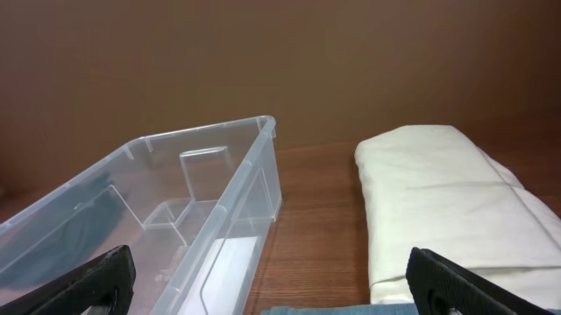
How far is the white garment at (x=450, y=205) displaced sideways from the gripper fingers?
[A] right by 18.7 centimeters
[B] left by 18.7 centimeters
[A]
What's the approach-axis offset to the white garment at (x=450, y=205) from the fingertips?
[A] 63.2 centimeters
[B] 34.3 centimeters
[C] 18.7 centimeters
[D] 116.3 centimeters
[C]
